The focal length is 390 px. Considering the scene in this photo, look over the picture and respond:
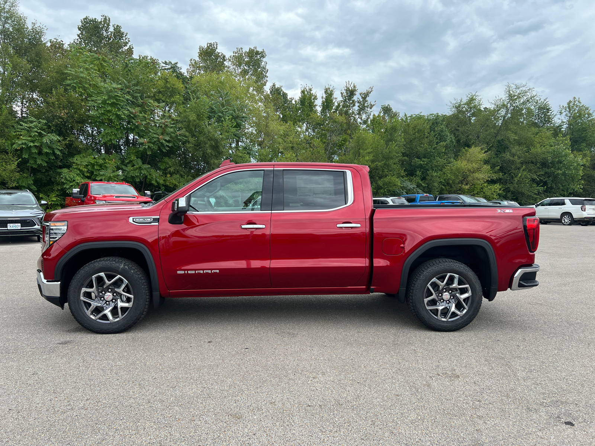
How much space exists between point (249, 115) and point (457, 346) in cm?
3184

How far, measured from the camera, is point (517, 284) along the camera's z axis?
4352mm

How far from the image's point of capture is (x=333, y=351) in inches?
148

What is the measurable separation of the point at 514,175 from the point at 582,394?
161ft

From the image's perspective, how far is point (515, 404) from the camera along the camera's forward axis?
2789 mm

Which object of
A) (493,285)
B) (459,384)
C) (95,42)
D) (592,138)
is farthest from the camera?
(592,138)

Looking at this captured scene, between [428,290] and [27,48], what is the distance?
36145mm

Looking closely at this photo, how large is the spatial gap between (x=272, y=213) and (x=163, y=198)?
4.25 feet

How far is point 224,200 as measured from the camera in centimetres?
432

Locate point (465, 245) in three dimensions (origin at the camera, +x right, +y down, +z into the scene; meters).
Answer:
(1.94, 0.25, 4.46)

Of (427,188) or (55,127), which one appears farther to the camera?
(427,188)

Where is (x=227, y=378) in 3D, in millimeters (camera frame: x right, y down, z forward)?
(-574, 1271, 3162)

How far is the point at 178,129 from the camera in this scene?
25641 mm

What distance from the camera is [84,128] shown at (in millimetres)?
24531

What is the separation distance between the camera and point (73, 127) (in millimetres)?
23703

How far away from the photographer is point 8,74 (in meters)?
25.1

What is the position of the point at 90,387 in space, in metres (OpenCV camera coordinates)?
(-1.61, 1.27, 3.01)

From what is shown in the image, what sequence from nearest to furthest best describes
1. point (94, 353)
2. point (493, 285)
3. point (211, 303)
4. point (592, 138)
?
point (94, 353)
point (493, 285)
point (211, 303)
point (592, 138)

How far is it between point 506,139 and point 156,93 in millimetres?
39756

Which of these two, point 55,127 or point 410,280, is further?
point 55,127

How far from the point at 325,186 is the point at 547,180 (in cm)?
5071

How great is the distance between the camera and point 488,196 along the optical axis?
42875 millimetres

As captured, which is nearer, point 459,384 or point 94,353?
point 459,384
